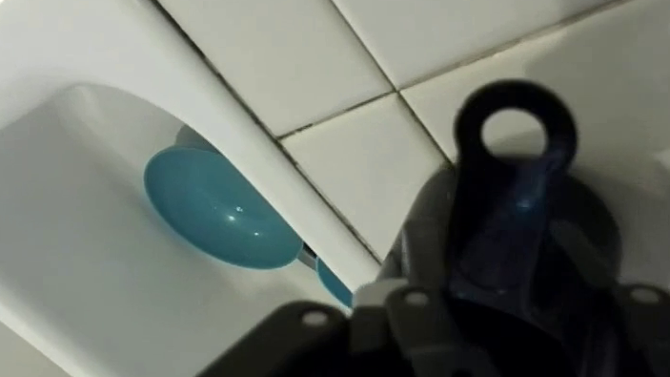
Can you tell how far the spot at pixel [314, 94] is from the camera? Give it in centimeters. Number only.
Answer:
23.6
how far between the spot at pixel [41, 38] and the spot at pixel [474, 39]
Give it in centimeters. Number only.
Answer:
16.6
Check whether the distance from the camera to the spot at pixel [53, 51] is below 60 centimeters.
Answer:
yes
